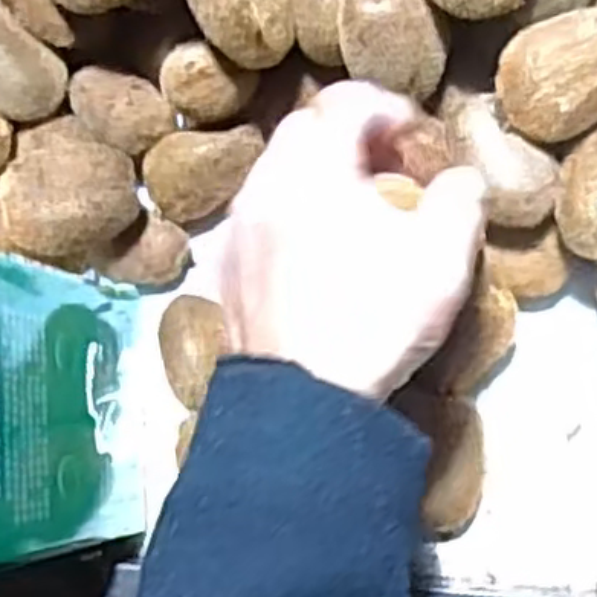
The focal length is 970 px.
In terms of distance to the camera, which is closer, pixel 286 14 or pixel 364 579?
pixel 364 579

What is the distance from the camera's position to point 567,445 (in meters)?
0.477

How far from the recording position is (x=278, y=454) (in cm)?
30.3

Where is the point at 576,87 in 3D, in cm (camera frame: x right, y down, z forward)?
(11.8, -8.9, 40.5)

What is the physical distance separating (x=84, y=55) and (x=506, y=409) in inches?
11.19

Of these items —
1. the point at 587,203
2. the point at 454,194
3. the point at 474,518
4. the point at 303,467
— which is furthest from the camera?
the point at 474,518

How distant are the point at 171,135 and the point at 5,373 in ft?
0.553

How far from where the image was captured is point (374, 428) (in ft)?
1.040

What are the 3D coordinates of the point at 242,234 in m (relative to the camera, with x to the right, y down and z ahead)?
(-0.020, -0.023, 0.348)

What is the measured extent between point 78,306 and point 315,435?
0.825 ft

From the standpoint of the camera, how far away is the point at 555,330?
482 mm

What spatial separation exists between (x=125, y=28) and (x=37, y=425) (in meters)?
0.216

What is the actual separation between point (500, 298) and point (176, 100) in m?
0.182

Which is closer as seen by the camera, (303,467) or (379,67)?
(303,467)

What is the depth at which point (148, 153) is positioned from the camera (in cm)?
49.8

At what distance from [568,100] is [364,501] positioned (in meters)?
0.202

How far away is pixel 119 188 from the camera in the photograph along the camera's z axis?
0.480 meters

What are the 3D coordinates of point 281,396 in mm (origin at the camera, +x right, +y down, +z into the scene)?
(-5, 31, 310)

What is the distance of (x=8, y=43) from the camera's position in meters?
0.490

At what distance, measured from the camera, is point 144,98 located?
49.9 cm

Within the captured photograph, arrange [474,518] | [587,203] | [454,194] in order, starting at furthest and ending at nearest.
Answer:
[474,518] → [587,203] → [454,194]

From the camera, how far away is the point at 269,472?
30.1 cm

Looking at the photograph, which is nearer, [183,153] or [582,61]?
[582,61]
